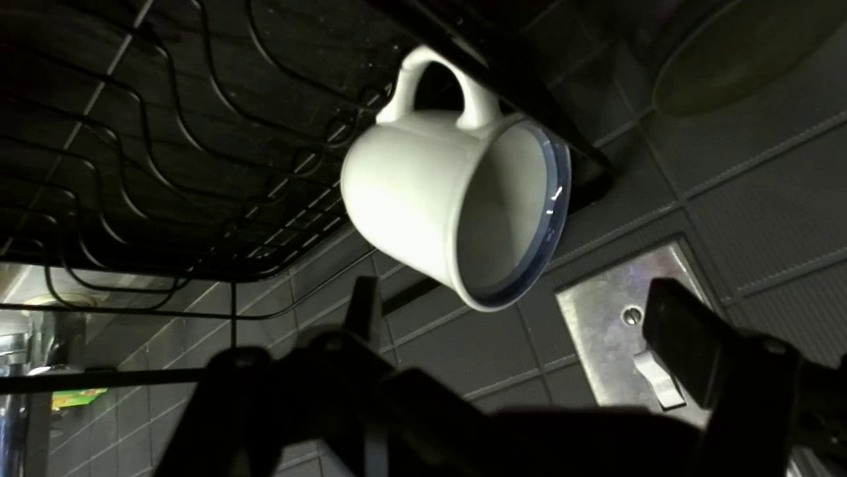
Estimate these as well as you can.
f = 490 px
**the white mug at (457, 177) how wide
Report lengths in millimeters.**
80 mm

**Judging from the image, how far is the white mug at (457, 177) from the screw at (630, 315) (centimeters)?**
10.9 cm

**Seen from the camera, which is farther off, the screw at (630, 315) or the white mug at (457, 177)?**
The screw

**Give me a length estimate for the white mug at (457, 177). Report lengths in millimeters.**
113 mm

